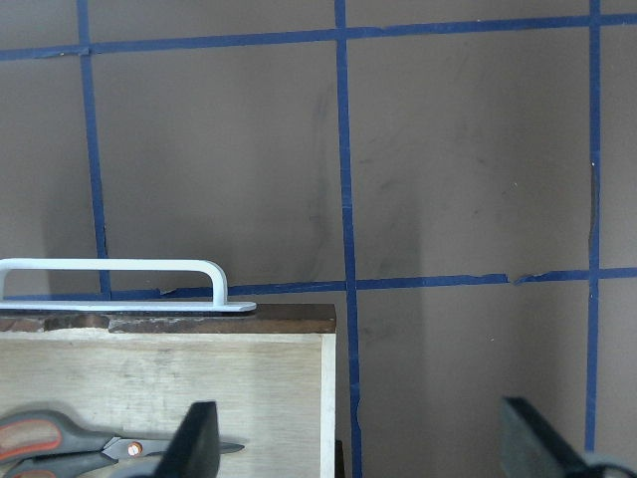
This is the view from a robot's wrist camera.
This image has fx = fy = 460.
How far does point [19, 407] sit from point [604, 269]? (in mm) Return JSON.
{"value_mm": 531}
What's the depth to point [560, 62]? (in mm) Return JSON.
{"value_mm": 434}
Which is closer to the camera if you compare point [19, 407] and point [503, 83]? Return JSON.
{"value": "point [19, 407]"}
Taking 900 millimeters as the threshold, is point [612, 34] beyond it from the camera? Return JSON.
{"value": false}
